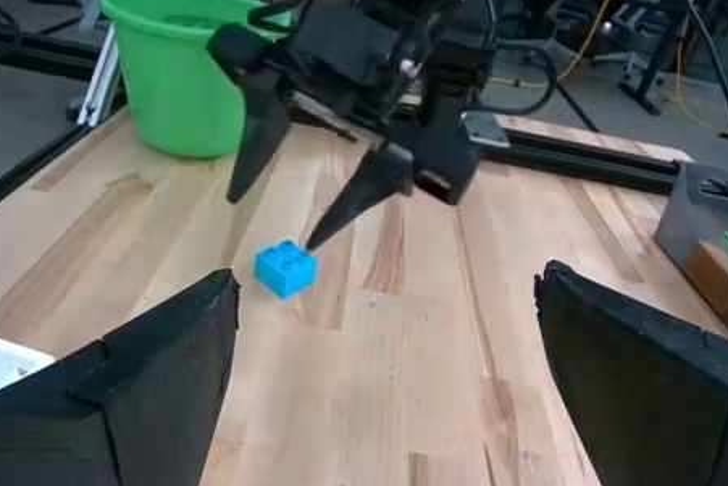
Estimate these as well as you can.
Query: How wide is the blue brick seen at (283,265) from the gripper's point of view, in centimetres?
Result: 4.0
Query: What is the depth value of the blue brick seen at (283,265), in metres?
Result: 0.364
